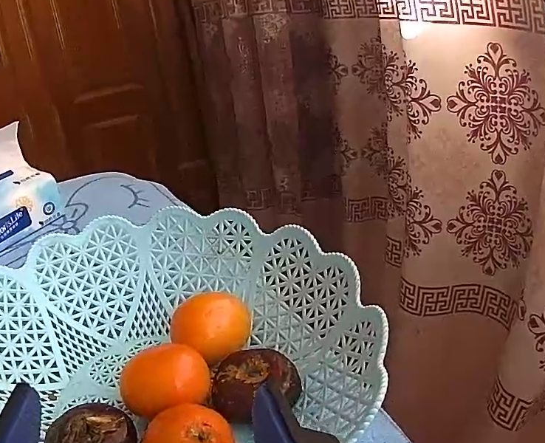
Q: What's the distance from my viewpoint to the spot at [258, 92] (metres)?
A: It's roughly 0.863 m from the lens.
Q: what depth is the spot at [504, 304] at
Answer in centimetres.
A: About 59.1 cm from the camera.
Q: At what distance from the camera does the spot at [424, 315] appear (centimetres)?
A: That's 63.8 cm.
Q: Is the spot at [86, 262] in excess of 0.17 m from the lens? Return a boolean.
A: true
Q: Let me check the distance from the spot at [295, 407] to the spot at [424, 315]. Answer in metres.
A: Just about 0.498 m.
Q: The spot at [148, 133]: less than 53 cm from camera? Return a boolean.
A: false
